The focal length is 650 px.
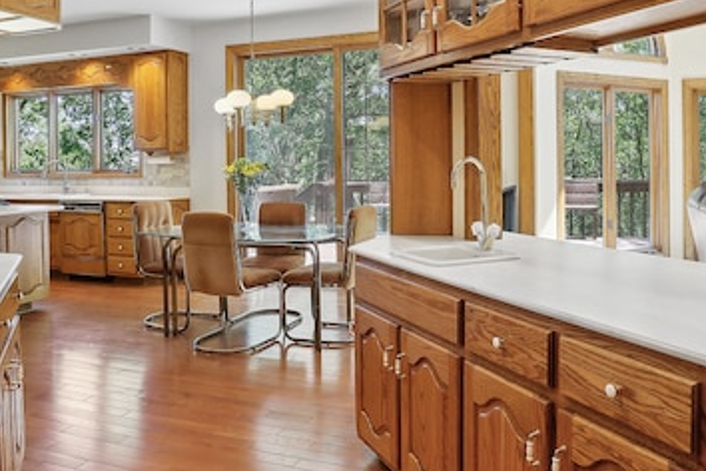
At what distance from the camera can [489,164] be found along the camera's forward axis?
282cm

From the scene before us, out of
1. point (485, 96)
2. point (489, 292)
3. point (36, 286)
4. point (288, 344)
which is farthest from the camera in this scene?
point (36, 286)

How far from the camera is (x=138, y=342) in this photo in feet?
15.3

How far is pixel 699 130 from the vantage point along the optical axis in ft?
18.7

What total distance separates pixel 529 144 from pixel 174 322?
117 inches

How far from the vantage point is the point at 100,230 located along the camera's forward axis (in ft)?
22.3

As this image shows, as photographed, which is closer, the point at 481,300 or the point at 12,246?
the point at 481,300

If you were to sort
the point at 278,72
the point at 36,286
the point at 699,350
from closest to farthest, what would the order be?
the point at 699,350 < the point at 36,286 < the point at 278,72

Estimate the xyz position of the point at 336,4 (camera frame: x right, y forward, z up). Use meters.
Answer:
(-0.16, 6.05, 2.23)

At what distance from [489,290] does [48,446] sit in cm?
221

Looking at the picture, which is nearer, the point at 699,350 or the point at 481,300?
the point at 699,350

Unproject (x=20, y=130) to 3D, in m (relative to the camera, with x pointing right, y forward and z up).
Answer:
(-4.04, 7.97, 1.30)

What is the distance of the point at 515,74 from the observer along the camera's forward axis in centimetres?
307

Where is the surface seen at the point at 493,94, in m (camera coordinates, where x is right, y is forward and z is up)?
(0.63, 2.82, 0.63)

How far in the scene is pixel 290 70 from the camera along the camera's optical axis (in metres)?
6.60

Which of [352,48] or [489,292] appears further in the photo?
[352,48]

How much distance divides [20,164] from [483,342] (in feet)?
25.0

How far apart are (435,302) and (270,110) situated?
3310 millimetres

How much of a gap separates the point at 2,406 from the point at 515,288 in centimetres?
159

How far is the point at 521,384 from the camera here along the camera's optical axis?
174 cm

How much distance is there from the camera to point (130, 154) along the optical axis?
291 inches

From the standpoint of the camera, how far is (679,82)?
18.3ft

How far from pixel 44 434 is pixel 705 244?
13.4ft
